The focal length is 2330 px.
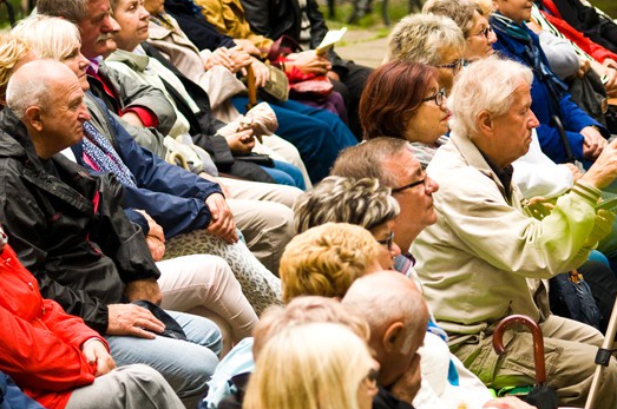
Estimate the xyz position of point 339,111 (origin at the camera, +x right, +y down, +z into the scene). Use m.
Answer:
(0.17, -0.52, 13.00)

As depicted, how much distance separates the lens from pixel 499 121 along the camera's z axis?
8026mm

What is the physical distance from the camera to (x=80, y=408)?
22.2 ft

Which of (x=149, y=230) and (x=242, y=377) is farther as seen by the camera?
(x=149, y=230)

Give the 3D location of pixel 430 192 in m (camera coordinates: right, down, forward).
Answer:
(0.38, -0.04, 7.31)

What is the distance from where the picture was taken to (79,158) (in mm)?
8633

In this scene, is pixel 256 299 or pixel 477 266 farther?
pixel 256 299

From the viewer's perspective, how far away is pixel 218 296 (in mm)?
8526

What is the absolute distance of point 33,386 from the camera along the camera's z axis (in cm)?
671

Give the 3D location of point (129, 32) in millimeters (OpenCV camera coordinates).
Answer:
(-813, -781, 10572)

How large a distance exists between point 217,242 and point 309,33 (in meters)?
5.55

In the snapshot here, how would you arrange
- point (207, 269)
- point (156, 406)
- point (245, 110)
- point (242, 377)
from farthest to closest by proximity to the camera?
1. point (245, 110)
2. point (207, 269)
3. point (156, 406)
4. point (242, 377)

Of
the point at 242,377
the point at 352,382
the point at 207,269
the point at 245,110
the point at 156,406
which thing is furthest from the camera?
the point at 245,110

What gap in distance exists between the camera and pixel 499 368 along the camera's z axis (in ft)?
25.0

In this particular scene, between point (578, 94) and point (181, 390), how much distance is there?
514 centimetres

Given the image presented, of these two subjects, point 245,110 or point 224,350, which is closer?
point 224,350

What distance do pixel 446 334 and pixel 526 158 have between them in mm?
2367

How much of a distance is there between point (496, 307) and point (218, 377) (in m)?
2.38

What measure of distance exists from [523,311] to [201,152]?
310 cm

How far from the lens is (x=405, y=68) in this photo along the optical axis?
862 cm

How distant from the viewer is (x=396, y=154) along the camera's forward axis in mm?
7418

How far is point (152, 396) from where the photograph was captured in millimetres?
6854

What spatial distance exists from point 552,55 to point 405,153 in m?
4.57
